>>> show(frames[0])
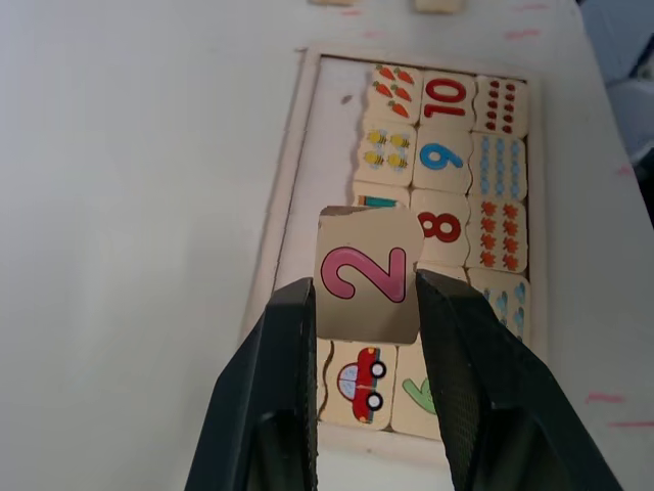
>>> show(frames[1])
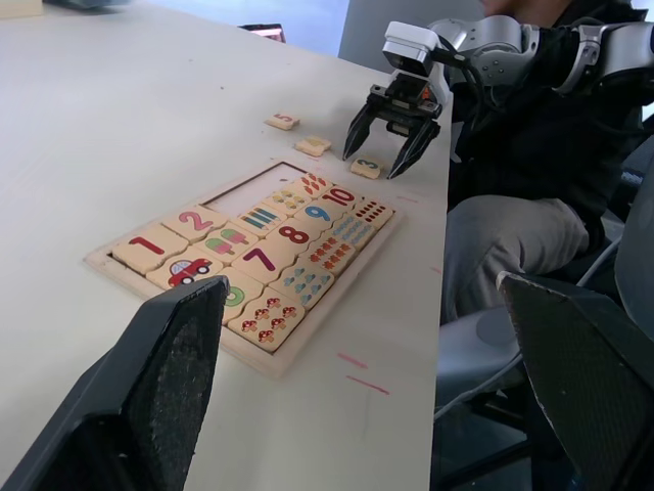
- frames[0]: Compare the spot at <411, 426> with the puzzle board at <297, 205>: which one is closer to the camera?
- The spot at <411, 426>.
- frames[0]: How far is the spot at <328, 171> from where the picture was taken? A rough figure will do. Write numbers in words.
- Twenty centimetres.
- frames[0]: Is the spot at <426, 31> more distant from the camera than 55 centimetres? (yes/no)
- No.
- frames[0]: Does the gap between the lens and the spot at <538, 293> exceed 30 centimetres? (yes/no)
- No.
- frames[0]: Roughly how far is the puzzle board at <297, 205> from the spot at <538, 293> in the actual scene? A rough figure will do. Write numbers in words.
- Twelve centimetres.
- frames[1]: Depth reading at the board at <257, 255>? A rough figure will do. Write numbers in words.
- Twenty-five centimetres.
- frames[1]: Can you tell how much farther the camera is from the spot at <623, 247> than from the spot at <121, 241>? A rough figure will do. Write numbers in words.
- Five centimetres.
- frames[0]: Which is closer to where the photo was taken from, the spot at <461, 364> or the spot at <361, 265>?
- The spot at <461, 364>.
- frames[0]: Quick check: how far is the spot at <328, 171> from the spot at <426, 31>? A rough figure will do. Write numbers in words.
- Eleven centimetres.
